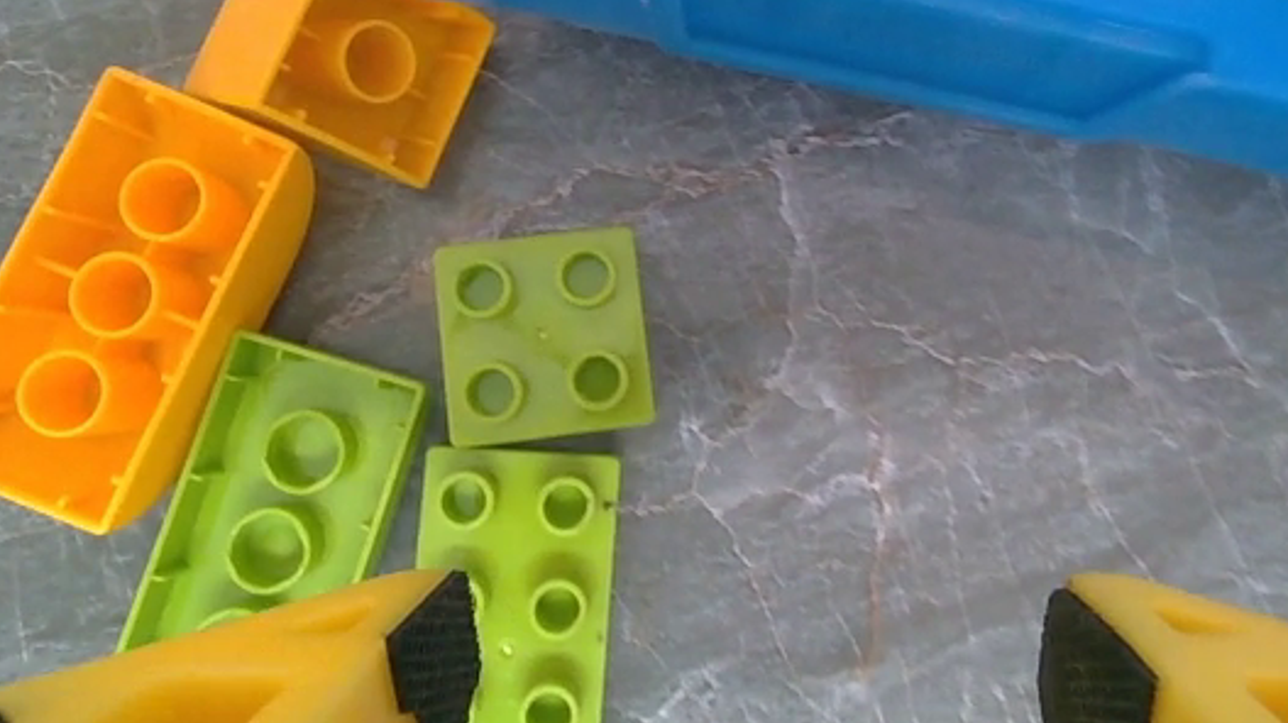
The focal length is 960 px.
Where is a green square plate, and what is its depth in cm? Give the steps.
Location: (543, 323)
Edge pixels: (442, 348), (646, 325)
Size in pixels = √((646 − 442)² + (348 − 325)²) = 205 px
Physical size ≈ 3.2 cm
Distance from the camera = focal length × physical size ÷ size in pixels = 960 × 3.2 ÷ 205 = 15.0 cm
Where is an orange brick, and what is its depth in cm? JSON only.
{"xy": [123, 287], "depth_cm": 14.6}
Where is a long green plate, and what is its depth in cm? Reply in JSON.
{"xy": [534, 628], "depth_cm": 15.3}
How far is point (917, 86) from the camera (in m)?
0.15
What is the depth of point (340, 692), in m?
0.07
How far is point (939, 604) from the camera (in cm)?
16.9
